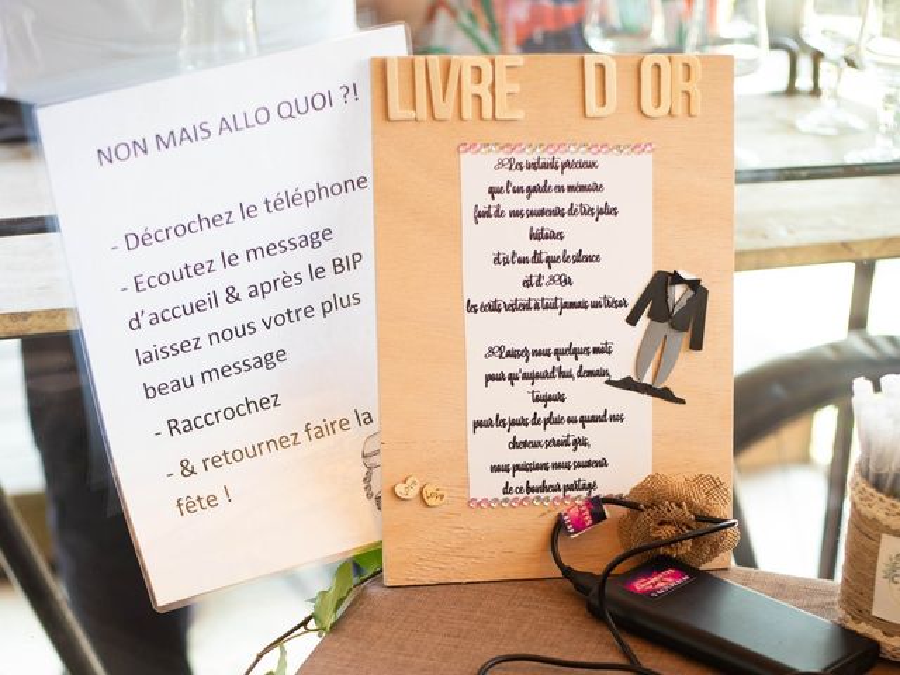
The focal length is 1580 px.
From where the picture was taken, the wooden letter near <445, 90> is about 32.8 inches away.
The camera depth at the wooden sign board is 33.5 inches.
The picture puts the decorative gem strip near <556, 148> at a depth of 33.2 inches.
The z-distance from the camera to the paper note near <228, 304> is 34.3 inches.
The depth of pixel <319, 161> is 34.2 inches.
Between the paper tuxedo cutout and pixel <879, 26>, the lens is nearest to the paper tuxedo cutout.
